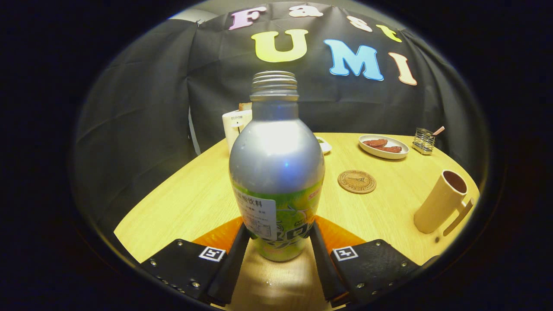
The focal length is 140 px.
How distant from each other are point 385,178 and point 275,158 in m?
0.33

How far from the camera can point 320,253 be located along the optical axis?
0.08m

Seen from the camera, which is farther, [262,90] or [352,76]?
[352,76]

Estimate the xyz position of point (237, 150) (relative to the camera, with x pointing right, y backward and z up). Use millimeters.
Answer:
(-25, -78, 7)

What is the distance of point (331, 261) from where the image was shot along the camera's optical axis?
0.201 feet

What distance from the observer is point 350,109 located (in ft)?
2.06

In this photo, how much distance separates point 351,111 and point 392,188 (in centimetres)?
55.4

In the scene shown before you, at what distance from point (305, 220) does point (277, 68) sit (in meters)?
0.75

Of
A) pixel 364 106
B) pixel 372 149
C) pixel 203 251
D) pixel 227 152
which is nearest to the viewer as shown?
pixel 203 251

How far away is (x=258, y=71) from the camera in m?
0.57

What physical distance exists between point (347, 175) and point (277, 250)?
257mm

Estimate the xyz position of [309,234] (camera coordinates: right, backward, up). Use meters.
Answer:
(0.027, -0.119, -0.083)

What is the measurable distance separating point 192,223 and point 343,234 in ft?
0.76

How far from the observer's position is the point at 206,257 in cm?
5.7

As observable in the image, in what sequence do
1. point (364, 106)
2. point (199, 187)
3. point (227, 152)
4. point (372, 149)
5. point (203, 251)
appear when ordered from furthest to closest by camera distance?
point (364, 106) → point (227, 152) → point (372, 149) → point (199, 187) → point (203, 251)

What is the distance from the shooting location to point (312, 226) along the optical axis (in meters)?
0.12

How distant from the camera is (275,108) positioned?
0.244 feet

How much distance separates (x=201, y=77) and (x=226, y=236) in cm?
88.9

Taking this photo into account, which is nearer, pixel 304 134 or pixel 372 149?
pixel 304 134

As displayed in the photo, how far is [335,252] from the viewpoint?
0.217 feet

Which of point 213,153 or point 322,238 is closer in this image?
point 322,238

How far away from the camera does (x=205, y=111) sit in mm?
686

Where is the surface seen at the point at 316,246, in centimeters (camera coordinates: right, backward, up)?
(2.9, -9.3, -8.0)
